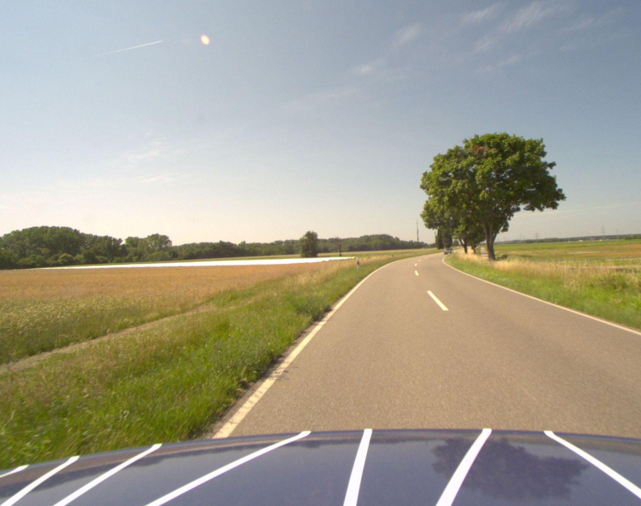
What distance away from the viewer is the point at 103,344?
10593mm

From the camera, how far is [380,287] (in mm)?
14960

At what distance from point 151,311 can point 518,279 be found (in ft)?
47.4

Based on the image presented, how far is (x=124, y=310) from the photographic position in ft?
42.5

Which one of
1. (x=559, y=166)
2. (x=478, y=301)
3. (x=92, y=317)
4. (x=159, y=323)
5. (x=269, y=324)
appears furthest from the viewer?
(x=559, y=166)

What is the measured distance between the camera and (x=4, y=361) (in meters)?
9.09

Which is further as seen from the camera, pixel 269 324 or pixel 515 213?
pixel 515 213

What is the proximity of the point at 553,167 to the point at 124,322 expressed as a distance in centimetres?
2749

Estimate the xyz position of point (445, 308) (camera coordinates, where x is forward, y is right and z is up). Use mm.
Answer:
(9191, 3459, -1515)

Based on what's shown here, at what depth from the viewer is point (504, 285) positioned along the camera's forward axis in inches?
508

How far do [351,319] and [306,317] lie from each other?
4.01 feet

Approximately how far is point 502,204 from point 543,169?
435 cm

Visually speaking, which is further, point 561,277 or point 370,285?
point 370,285

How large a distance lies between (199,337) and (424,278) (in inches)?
545

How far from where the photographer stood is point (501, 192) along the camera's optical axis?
2330cm

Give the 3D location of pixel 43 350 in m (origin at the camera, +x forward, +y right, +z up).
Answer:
(9.92, -6.80, -2.46)

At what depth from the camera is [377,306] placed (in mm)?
10122

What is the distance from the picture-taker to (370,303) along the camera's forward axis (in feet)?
34.9

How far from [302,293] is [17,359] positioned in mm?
7866

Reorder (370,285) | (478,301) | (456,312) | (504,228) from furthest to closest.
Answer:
(504,228)
(370,285)
(478,301)
(456,312)

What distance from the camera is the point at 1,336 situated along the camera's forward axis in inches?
379

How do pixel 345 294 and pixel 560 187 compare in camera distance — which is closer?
pixel 345 294

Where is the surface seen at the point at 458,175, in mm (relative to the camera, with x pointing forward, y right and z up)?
(24481, 10264, 5665)
